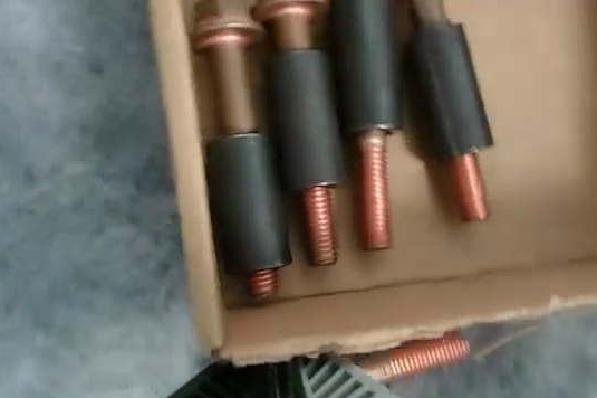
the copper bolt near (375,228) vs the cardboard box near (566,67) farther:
The cardboard box
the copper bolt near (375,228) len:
3.5 centimeters
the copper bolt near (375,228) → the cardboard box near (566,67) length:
9.3 centimeters
